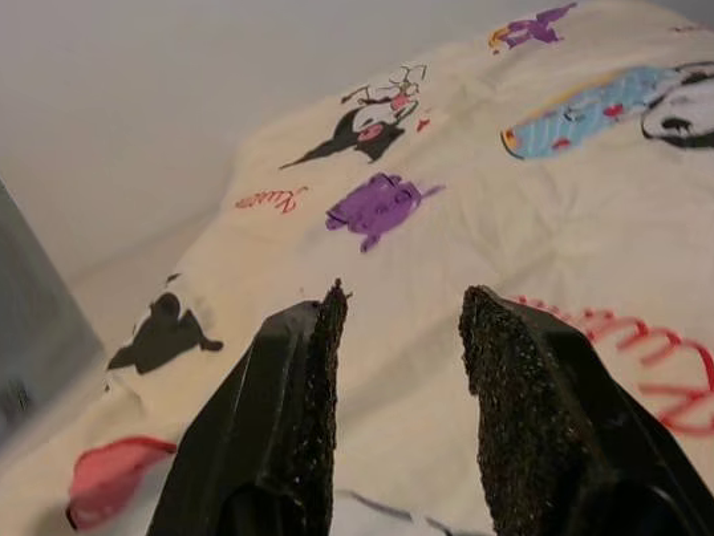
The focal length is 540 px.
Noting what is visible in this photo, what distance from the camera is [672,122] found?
1.241 feet

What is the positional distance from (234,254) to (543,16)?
53.9 centimetres

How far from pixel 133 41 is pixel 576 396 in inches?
36.89

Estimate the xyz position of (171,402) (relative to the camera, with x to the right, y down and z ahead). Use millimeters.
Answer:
(-130, 95, 377)

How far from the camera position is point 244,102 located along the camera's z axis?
0.879m

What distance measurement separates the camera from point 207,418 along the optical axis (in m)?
0.072

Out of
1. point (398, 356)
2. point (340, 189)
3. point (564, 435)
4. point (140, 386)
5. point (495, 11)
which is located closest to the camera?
point (564, 435)

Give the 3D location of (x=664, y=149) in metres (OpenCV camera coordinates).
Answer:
(0.201, -0.078, 0.358)

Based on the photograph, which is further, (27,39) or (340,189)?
(27,39)

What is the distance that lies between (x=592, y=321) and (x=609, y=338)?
0.054 ft

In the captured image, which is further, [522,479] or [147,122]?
[147,122]

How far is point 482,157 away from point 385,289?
0.178 metres

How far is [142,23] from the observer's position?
0.830 metres

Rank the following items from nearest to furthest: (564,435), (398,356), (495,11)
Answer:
(564,435) < (398,356) < (495,11)

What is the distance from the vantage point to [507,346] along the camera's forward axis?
0.290ft

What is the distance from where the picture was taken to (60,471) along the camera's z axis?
34.5 cm

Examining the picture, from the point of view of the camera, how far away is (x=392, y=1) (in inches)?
31.89

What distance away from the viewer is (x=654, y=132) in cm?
38.0

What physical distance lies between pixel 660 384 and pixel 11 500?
377 mm

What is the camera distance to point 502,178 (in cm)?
43.4

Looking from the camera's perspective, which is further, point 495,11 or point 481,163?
point 495,11

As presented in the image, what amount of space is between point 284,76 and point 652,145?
24.61 inches

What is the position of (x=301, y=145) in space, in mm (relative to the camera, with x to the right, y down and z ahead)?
(-83, -184, 812)
